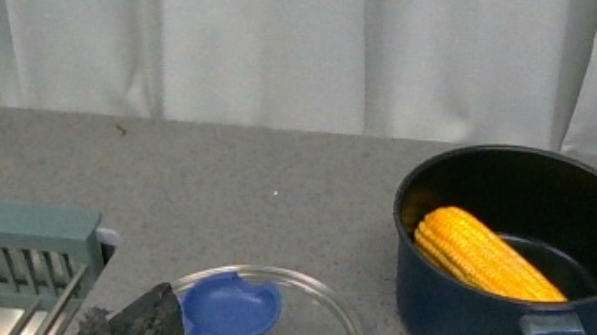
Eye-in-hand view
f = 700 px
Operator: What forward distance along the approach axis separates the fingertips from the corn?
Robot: 33.0 cm in the pointing direction.
